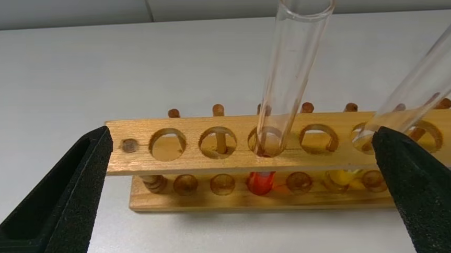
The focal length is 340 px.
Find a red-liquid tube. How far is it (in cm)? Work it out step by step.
Location: (261, 179)
Edges: (247, 183), (273, 183)
Apparent size = 273 − 247 = 26 px
Actual size ≈ 1.9 cm
Distance from the camera = focal length × actual size / apparent size = 340 × 1.9 / 26 = 24.8 cm
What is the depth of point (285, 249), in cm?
25.5
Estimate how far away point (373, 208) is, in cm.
26.3
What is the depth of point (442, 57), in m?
0.126
